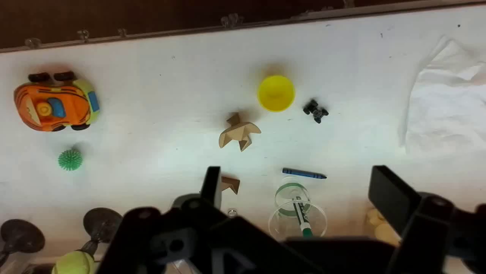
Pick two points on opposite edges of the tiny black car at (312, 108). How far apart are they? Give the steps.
Physical size ≈ 3.6 cm
Edges: (306, 103), (322, 117)
Size in pixels = √((322 - 306)² + (117 - 103)²) = 21 px
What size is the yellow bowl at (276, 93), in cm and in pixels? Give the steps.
Physical size ≈ 5.9 cm
Edges: (276, 74), (276, 112)
Size in pixels = 112 - 74 = 38 px
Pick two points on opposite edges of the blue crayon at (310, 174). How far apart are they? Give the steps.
Physical size ≈ 8.8 cm
Edges: (282, 170), (326, 177)
Size in pixels = √((326 - 282)² + (177 - 170)²) = 45 px
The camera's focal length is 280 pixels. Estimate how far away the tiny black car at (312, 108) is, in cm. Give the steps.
Depth = focal length · physical size / size in pixels = 280 · 3.6 / 21 = 48.0 cm
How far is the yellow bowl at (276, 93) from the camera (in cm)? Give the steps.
Depth = focal length · physical size / size in pixels = 280 · 5.9 / 38 = 43.5 cm
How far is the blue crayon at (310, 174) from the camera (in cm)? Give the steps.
Depth = focal length · physical size / size in pixels = 280 · 8.8 / 45 = 54.8 cm
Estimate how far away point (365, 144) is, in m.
0.509
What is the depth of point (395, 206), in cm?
13.3
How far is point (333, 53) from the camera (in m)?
0.445
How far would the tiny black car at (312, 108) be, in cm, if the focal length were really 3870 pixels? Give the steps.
Depth = focal length · physical size / size in pixels = 3870 · 3.6 / 21 = 663.4 cm
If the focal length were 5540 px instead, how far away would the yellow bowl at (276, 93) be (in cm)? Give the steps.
Depth = focal length · physical size / size in pixels = 5540 · 5.9 / 38 = 860.2 cm
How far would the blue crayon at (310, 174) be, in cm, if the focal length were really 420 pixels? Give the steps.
Depth = focal length · physical size / size in pixels = 420 · 8.8 / 45 = 82.1 cm
